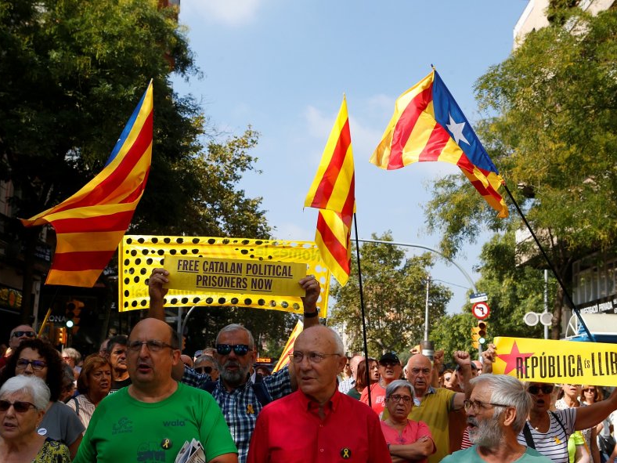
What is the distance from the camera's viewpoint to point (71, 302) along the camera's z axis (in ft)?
77.2

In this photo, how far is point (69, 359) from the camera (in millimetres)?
10381

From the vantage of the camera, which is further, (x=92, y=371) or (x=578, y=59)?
(x=578, y=59)

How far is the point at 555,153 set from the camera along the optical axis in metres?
20.2

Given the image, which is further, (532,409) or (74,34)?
(74,34)

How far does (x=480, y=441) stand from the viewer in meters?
4.19

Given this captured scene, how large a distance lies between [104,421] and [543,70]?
13.5 meters

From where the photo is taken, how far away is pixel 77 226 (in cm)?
773

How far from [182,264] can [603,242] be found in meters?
19.9

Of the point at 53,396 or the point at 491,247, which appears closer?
the point at 53,396

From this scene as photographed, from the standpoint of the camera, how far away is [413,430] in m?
6.44

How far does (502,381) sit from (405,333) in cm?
6133

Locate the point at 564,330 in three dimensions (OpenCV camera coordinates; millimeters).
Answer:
(12260, 4770, 42662)

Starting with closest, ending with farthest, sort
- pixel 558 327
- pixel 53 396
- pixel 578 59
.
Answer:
pixel 53 396 → pixel 578 59 → pixel 558 327

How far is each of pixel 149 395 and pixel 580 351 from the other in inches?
139

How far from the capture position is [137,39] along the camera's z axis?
21.1 metres

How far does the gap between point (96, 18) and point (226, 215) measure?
1498 cm

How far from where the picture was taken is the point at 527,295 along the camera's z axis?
147 feet

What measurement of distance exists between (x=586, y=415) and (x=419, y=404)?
1.42 meters

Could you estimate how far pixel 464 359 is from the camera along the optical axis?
6357 millimetres

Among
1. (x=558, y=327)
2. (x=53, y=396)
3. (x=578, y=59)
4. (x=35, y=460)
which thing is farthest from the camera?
(x=558, y=327)

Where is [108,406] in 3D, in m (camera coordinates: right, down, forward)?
(-0.99, 0.87, 4.37)

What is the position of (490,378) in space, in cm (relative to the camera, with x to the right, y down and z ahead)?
(89, 72, 434)
